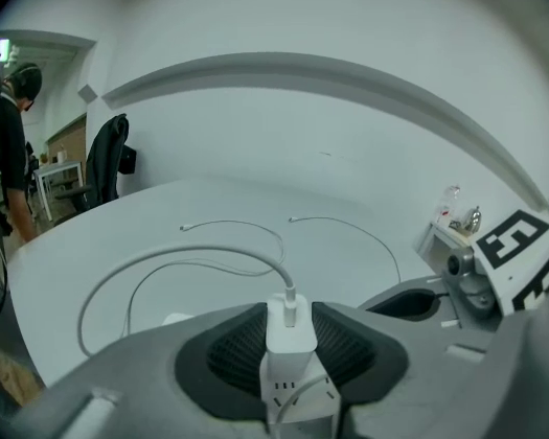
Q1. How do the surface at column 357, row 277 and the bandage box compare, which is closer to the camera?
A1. I don't see the bandage box anywhere in the frame.

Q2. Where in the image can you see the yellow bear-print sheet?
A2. I can't spot any yellow bear-print sheet.

